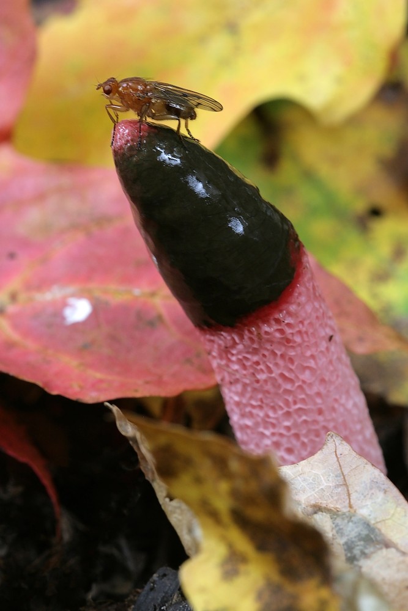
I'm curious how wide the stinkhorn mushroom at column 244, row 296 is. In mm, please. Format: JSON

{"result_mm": 10}

